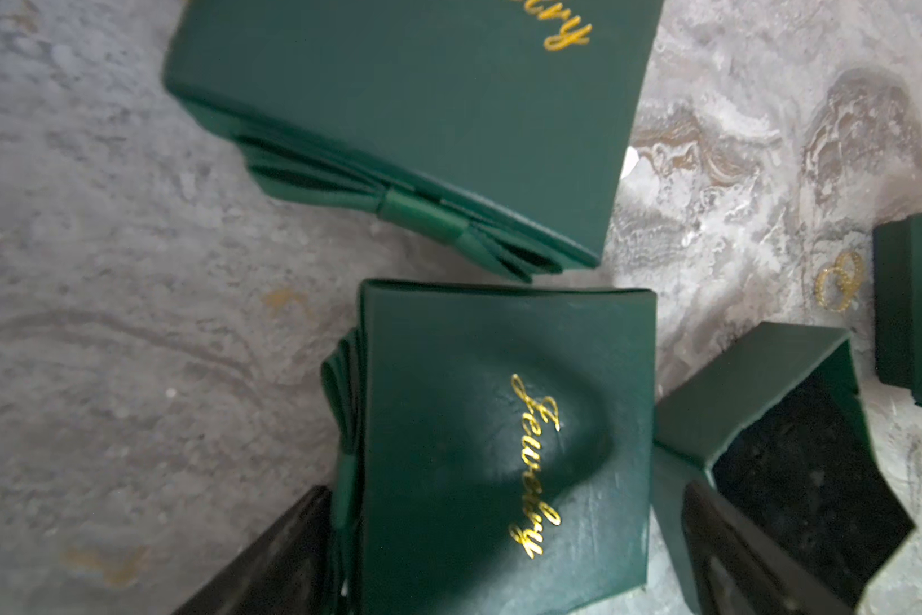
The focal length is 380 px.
- If you had to point to where the marble isn't, would you point left or right of centre?
- left
- If the gripper moved sideways into the marble, which side of the gripper, right or left, would trail behind the contact, as the camera sees it?
- left
